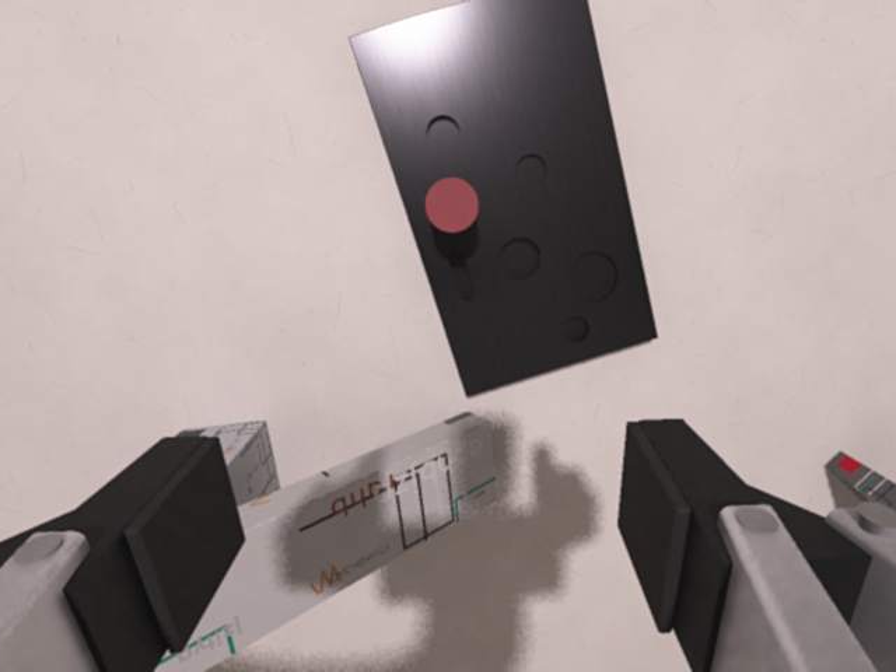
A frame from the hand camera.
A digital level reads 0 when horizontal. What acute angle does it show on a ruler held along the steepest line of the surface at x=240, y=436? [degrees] 90°
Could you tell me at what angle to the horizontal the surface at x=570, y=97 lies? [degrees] 0°
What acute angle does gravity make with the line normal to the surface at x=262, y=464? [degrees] 90°
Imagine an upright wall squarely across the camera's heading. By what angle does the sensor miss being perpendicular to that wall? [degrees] 14°
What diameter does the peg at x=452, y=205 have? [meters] 0.024m
